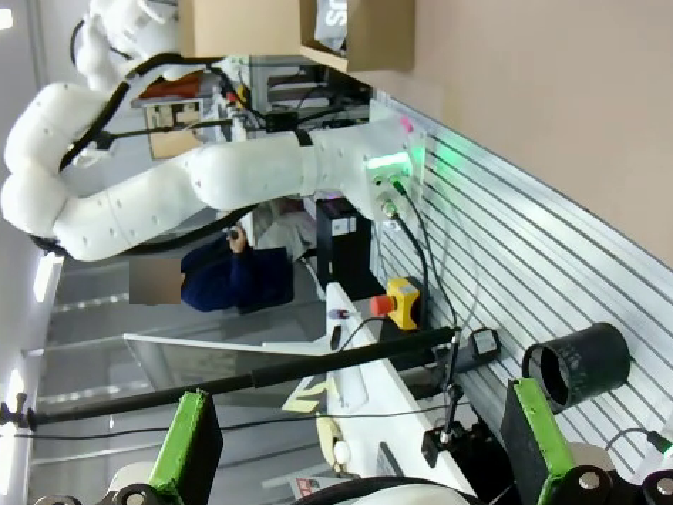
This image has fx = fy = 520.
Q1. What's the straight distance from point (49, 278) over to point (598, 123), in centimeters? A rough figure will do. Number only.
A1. 486

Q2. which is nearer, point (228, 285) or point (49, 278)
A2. point (228, 285)

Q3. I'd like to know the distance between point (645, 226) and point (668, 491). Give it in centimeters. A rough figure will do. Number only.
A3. 28

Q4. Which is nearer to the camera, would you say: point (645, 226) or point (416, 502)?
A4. point (416, 502)

